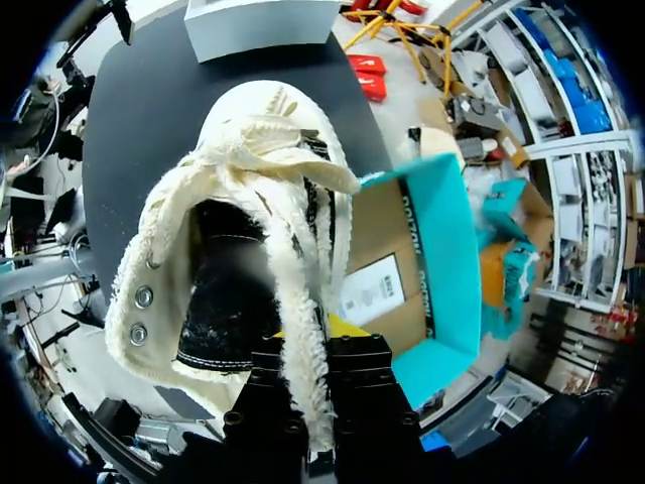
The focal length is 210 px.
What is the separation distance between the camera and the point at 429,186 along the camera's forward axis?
1.031 ft

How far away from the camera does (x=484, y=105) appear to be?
969 mm

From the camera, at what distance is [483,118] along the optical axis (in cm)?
96.9

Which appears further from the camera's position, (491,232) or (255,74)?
(491,232)

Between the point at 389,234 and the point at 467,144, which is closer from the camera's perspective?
the point at 389,234

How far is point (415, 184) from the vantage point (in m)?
0.34

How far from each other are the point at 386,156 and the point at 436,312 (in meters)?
0.34

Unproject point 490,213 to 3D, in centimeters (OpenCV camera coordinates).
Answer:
(105.9, -16.8, 104.6)

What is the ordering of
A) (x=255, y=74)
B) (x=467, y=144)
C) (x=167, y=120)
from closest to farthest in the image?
(x=167, y=120), (x=255, y=74), (x=467, y=144)

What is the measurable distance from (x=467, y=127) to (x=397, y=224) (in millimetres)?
1292

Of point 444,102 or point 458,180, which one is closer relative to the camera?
point 458,180

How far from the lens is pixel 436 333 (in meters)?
0.41

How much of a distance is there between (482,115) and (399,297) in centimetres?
145.9

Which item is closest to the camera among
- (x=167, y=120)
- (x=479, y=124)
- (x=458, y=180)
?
(x=458, y=180)

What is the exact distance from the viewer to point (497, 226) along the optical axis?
1.06 meters

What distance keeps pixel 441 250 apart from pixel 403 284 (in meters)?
0.11

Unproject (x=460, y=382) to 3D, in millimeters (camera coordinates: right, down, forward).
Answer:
(760, 799, 804)

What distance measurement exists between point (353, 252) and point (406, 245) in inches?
4.54

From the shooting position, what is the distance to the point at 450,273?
0.33 m

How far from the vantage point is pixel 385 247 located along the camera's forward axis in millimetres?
395

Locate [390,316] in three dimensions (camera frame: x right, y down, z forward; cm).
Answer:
(13.8, 15.9, 41.0)

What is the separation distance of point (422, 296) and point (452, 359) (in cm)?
16.1

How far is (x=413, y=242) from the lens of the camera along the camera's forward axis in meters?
0.40
